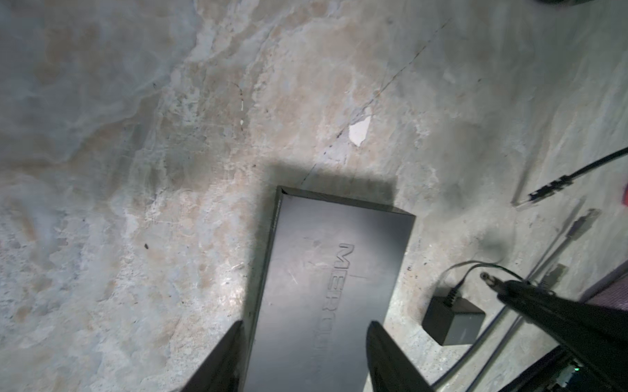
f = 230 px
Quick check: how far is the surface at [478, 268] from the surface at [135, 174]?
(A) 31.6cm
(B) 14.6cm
A
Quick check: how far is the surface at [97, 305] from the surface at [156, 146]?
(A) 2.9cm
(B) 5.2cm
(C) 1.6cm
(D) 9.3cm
D
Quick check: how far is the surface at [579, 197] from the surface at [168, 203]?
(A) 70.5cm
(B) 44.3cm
B
